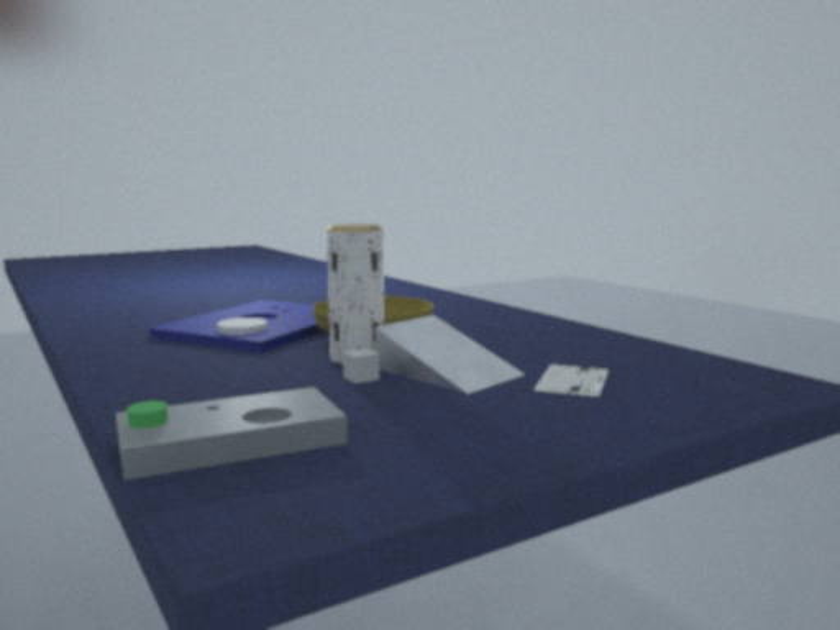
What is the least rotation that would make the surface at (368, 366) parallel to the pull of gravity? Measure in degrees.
0
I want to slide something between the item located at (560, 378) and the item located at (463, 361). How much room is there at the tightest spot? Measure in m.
0.017
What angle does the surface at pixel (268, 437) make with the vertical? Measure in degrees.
1
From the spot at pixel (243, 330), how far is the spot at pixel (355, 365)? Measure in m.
0.197
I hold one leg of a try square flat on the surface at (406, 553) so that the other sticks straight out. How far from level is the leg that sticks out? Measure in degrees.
0
